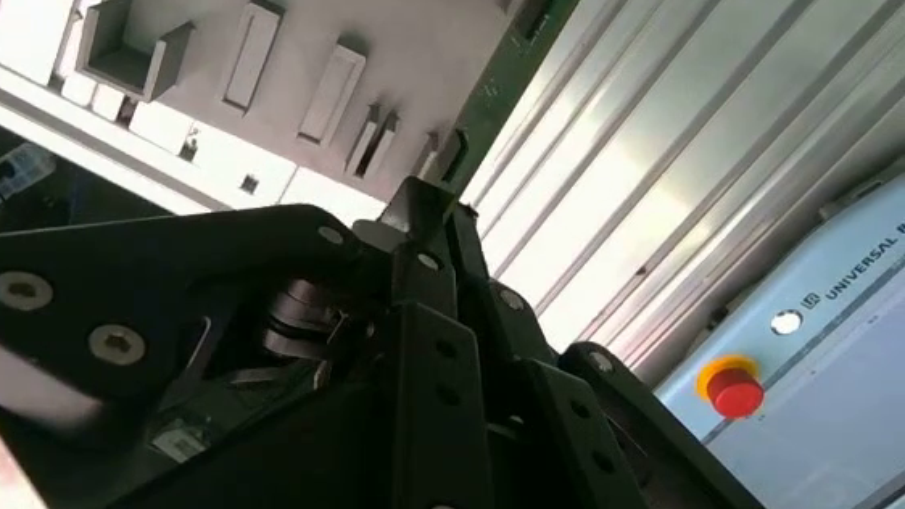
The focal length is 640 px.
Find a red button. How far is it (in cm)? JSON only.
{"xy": [733, 388], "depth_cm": 37.1}
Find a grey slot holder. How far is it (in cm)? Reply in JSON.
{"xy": [142, 74], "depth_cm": 32.1}
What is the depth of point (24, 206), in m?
1.298
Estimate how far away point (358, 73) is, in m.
0.327
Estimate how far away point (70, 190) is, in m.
1.280
